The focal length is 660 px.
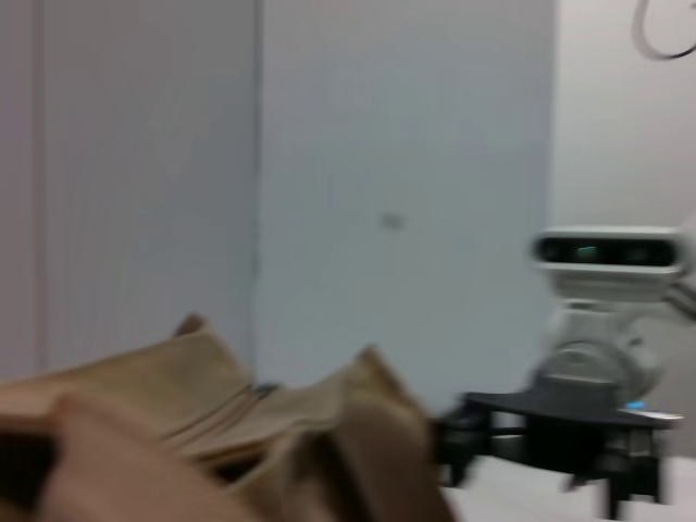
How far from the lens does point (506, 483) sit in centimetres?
66.2

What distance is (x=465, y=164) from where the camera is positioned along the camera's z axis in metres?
0.838

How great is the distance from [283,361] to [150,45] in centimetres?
45.5

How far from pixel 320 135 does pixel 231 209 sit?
15.6 cm

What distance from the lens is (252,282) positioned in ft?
3.074

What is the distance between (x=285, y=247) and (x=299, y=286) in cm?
5.8

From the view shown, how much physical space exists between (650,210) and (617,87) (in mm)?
278

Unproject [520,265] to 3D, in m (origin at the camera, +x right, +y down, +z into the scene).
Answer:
(0.224, 0.002, 0.828)

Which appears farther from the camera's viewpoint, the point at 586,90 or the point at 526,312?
the point at 586,90

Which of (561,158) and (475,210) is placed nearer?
(475,210)

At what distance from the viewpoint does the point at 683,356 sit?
1.370m

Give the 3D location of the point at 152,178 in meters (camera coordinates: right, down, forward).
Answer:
(-0.202, -0.092, 0.715)

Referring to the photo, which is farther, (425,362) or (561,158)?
(561,158)

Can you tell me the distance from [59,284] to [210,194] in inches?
10.38

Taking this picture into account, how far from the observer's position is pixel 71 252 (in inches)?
24.02

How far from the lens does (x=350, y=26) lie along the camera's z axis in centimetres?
85.9

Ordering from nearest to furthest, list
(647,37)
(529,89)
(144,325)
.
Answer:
(144,325) < (529,89) < (647,37)

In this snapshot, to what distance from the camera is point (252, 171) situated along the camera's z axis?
3.002 feet

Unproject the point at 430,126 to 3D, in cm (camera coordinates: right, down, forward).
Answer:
(11.4, -17.5, 84.5)

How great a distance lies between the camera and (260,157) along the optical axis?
923 mm

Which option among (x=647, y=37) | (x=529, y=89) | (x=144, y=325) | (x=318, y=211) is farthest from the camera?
(x=647, y=37)

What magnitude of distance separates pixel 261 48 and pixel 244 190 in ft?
0.643

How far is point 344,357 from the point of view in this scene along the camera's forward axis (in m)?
0.911
